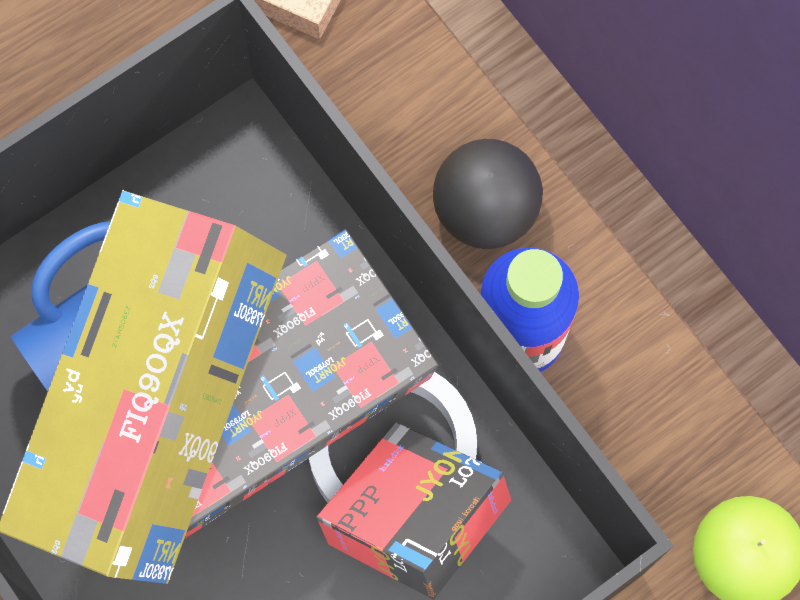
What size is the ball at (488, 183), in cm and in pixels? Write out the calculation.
True size: about 6.5 cm
Edges: (488, 139), (488, 248)
Apparent size = 248 - 139 = 109 px
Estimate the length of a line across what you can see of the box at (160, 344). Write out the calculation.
True size: about 18.7 cm
Edges: (79, 564), (208, 217)
Apparent size = sqrt((208 - 79)^2 + (564 - 217)^2) = 370 px
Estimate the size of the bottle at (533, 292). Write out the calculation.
True size: about 5.8 cm
Edges: (504, 254), (566, 335)
Apparent size = sqrt((566 - 504)^2 + (335 - 254)^2) = 102 px
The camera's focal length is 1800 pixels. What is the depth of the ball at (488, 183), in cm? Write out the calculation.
Depth = focal length * true size / apparent size = 1800 * 6.5 / 109 = 107.3 cm
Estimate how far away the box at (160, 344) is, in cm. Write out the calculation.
Depth = focal length * true size / apparent size = 1800 * 18.7 / 370 = 91.0 cm
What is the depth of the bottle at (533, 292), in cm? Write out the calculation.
Depth = focal length * true size / apparent size = 1800 * 5.8 / 102 = 102.4 cm
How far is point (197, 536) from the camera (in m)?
1.065
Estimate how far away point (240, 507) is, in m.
1.070
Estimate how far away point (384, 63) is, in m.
1.152
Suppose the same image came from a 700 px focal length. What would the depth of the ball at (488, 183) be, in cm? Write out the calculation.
Depth = focal length * true size / apparent size = 700 * 6.5 / 109 = 41.7 cm
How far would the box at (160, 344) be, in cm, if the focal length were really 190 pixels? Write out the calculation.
Depth = focal length * true size / apparent size = 190 * 18.7 / 370 = 9.6 cm
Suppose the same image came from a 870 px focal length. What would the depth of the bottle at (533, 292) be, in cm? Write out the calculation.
Depth = focal length * true size / apparent size = 870 * 5.8 / 102 = 49.5 cm
